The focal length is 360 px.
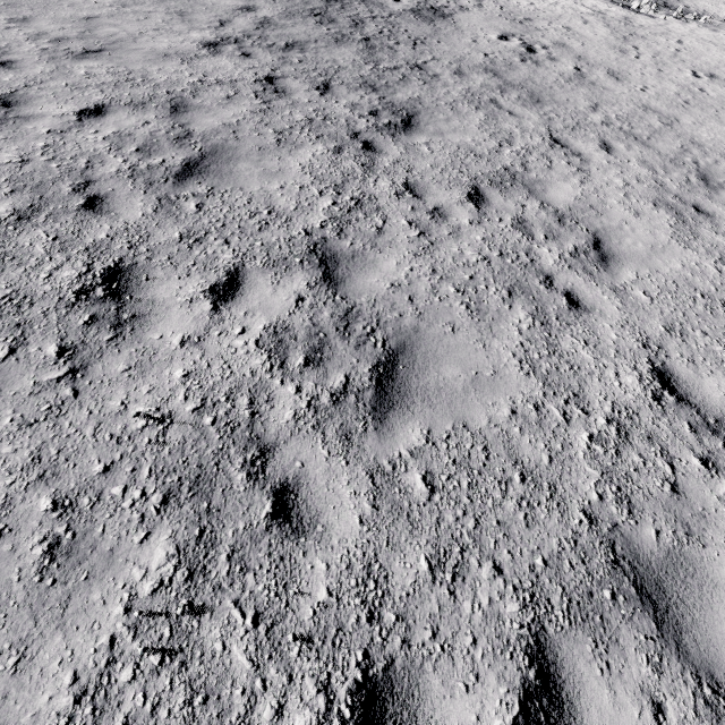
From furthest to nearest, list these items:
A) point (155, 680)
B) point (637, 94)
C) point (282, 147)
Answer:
1. point (637, 94)
2. point (282, 147)
3. point (155, 680)

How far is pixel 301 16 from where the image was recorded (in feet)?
33.2

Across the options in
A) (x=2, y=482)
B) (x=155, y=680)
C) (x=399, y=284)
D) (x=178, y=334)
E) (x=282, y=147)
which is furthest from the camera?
(x=282, y=147)

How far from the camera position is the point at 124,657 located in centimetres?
208

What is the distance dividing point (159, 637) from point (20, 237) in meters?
4.00

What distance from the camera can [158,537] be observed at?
2.44 m

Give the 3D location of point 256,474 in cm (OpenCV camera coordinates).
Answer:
(-81, 85, 276)

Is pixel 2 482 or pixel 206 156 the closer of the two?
pixel 2 482

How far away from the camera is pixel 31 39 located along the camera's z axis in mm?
6422

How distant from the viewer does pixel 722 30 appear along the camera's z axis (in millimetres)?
15977

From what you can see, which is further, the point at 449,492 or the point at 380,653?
the point at 449,492

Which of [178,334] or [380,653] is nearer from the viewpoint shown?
[380,653]

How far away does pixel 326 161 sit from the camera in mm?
5559

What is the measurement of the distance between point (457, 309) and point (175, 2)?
37.1 feet

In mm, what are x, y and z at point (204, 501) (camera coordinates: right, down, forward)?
(-1134, 996, 2602)

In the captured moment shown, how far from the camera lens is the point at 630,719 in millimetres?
2250

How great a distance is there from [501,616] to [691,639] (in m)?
1.39

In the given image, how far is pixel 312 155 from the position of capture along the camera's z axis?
220 inches

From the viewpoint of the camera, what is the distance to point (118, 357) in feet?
10.3

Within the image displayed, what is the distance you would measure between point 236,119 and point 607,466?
22.9 feet

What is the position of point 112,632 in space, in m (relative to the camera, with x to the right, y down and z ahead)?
(-1.47, 1.59, 2.13)

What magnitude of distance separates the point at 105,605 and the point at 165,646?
451 mm

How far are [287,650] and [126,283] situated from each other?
3445 mm
